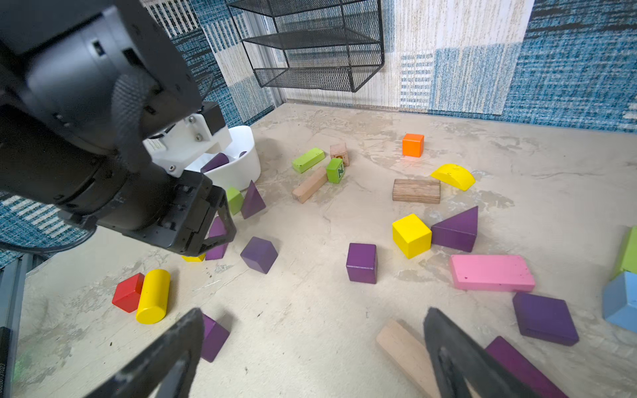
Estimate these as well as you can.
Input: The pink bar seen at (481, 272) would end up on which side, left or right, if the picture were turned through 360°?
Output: right
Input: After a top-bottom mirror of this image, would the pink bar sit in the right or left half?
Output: right
